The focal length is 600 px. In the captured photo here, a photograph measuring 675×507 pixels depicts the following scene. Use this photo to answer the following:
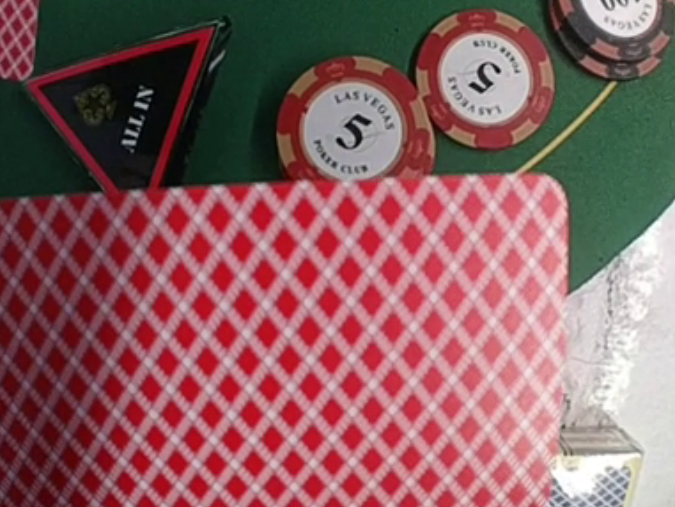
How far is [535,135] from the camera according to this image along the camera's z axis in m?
0.163

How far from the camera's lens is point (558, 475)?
154 mm

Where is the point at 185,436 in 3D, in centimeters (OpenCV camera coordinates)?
(-1.5, 1.8, 5.5)

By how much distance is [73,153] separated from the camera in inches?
6.38

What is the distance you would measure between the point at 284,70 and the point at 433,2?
0.048m

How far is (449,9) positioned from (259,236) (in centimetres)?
13.3

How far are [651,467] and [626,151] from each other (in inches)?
3.98

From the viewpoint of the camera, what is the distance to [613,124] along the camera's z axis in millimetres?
161

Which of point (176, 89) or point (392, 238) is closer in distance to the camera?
point (392, 238)

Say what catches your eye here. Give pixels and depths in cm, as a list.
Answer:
- dark triangular all-in marker (124, 112): 15.7 cm
- red-backed card (257, 405): 5.5 cm

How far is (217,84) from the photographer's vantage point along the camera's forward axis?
0.543 feet

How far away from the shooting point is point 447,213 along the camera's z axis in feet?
0.176

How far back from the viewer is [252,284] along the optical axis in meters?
0.054

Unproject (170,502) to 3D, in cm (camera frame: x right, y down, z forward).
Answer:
(-1.6, 2.6, 5.6)

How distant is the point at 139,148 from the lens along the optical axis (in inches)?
6.22
